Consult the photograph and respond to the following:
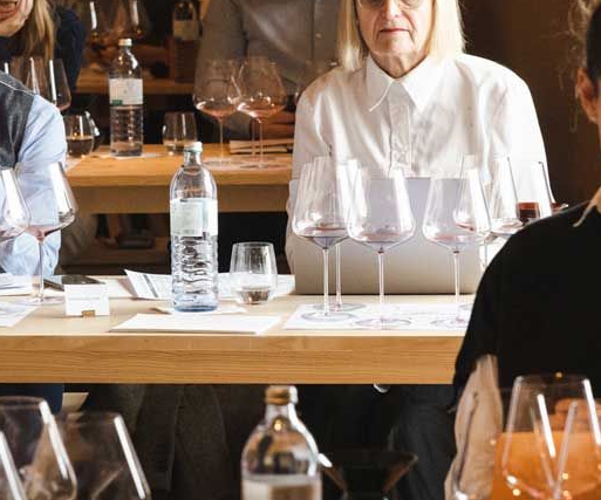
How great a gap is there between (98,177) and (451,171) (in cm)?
141

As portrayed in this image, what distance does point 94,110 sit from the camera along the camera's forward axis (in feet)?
25.9

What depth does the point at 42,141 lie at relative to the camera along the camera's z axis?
4246mm

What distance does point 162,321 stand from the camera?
3.24 meters

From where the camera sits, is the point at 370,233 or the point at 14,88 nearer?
the point at 370,233

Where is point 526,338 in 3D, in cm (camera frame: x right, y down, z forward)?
(27, 10, 231)

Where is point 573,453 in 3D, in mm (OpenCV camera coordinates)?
(240, 179, 1727)

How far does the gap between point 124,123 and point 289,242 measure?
7.30 feet

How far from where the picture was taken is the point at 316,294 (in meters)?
3.55

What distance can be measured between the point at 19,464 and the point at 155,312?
5.34ft

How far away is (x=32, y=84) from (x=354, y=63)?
60.9 inches

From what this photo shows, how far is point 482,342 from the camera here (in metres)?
2.36

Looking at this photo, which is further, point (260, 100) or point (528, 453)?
point (260, 100)

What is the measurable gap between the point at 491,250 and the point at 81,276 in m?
0.80

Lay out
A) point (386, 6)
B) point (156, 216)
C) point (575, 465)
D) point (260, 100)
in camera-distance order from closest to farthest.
point (575, 465), point (386, 6), point (260, 100), point (156, 216)

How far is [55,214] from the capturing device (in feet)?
11.3

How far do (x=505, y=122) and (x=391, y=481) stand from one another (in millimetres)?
2384

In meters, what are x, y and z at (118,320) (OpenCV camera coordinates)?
(-0.31, 0.12, 3.30)

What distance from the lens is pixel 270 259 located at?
137 inches

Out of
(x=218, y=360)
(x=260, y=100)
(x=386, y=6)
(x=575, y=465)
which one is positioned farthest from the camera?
(x=260, y=100)

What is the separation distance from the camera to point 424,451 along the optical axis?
356cm

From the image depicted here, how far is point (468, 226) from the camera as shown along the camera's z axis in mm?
3190
